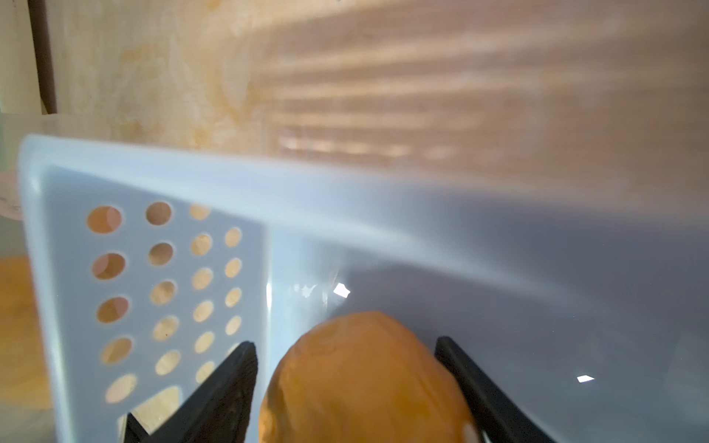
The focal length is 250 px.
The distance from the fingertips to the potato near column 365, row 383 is 2.9 cm.
